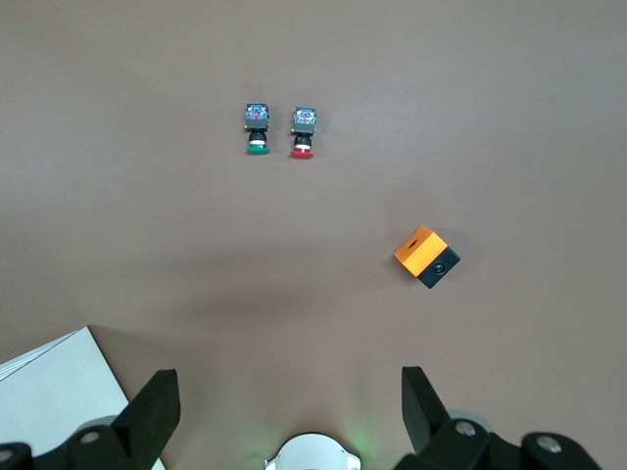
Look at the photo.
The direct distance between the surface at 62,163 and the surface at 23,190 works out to 90 mm.
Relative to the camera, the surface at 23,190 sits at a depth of 672 mm.
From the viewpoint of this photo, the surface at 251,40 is 628 mm away.
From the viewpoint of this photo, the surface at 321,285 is 695 mm away.
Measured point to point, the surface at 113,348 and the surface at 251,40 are 614 mm apart.
